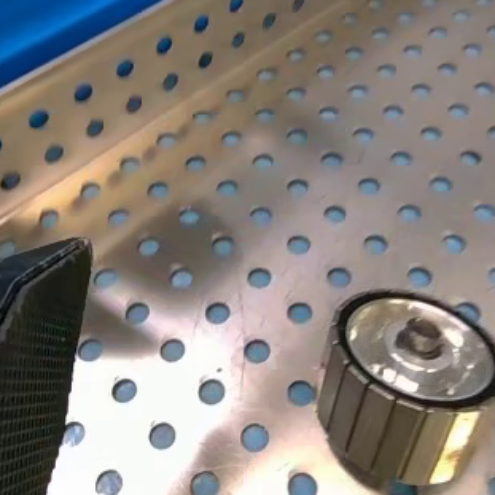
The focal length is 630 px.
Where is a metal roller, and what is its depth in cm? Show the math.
Pixel: (411, 382)
Edges: (395, 479), (424, 300)
Size in the image = √((424 - 395)² + (479 - 300)²) = 181 px
True size ≈ 3.7 cm
Distance = focal length · true size / size in the image = 630 · 3.7 / 181 = 12.9 cm
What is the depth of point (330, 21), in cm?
24.1
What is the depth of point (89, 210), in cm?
19.1
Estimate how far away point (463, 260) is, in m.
0.172
